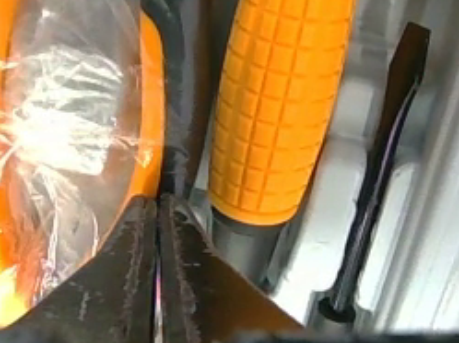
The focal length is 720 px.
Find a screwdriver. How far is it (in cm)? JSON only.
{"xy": [294, 19], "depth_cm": 12.7}
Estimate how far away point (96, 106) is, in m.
0.146
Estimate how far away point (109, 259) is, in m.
0.107
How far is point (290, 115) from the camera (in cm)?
13.3
